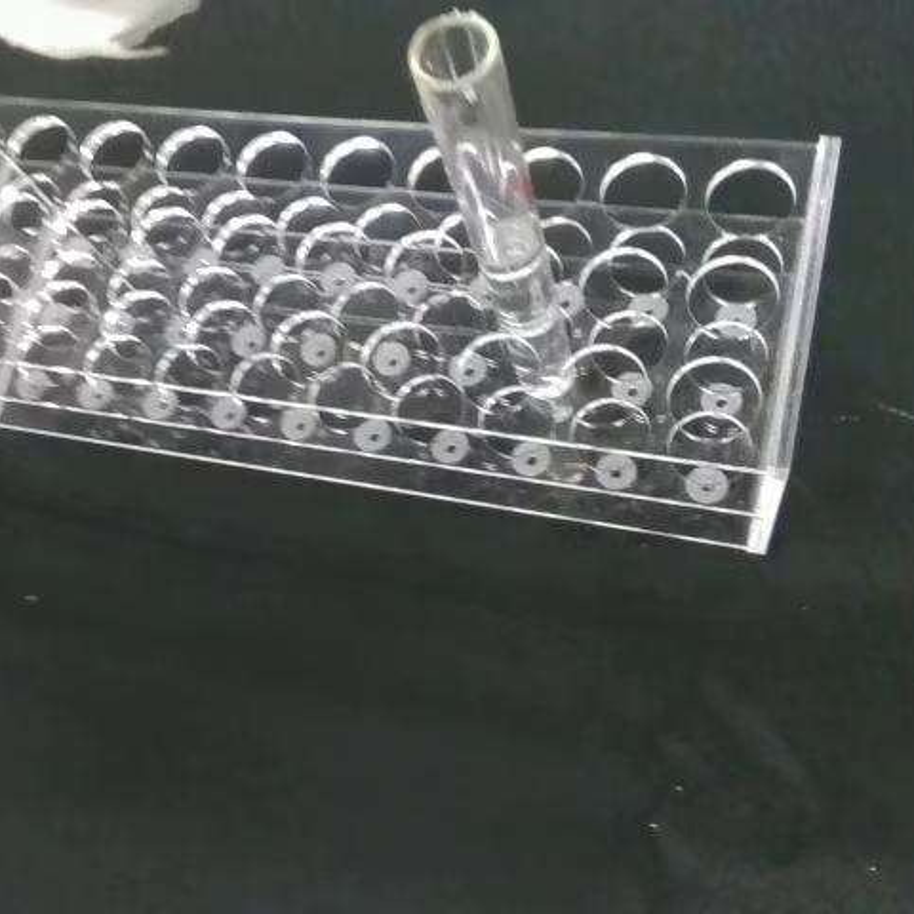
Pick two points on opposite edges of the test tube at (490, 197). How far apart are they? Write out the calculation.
True size ≈ 1.5 cm
Opposite edges: (459, 208), (530, 185)
Size in pixels = sqrt((530 - 459)^2 + (208 - 185)^2) = 75 px
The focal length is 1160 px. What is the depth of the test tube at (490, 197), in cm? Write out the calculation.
Distance = focal length * true size / size in pixels = 1160 * 1.5 / 75 = 23.2 cm
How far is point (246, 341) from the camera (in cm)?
33.4
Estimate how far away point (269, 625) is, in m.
0.337
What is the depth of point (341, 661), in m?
0.327
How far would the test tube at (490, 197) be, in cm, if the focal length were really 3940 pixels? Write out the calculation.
Distance = focal length * true size / size in pixels = 3940 * 1.5 / 75 = 78.8 cm
